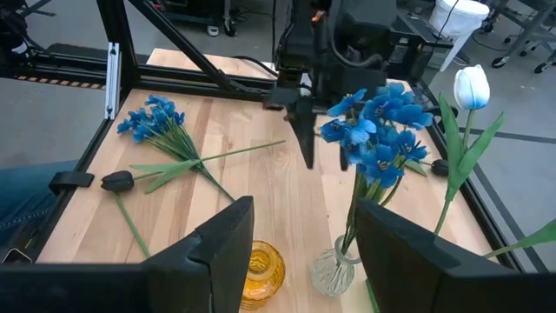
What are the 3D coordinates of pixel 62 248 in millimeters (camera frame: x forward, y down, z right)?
(389, 127, -304)

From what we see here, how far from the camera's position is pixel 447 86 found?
267.3cm

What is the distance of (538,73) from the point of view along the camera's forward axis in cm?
316.7

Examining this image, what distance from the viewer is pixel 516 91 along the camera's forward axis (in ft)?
9.164

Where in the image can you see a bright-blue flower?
[373,122]

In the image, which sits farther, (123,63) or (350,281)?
(123,63)

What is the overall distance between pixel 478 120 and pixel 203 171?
260.4cm

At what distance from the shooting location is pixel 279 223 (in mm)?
468

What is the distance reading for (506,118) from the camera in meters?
2.431

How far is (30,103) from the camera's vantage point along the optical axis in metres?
1.681

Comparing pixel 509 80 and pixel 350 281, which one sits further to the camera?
pixel 509 80

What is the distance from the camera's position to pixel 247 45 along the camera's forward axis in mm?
2572

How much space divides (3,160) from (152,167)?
4.854 ft

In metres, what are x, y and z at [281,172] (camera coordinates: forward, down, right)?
(0.542, 0.028, 0.004)

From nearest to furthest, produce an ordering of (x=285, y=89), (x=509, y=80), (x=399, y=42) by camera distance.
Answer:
(x=285, y=89) < (x=399, y=42) < (x=509, y=80)

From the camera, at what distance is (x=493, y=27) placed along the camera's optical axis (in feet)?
12.302

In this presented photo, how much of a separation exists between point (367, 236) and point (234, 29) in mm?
2907

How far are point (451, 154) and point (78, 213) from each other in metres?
0.520
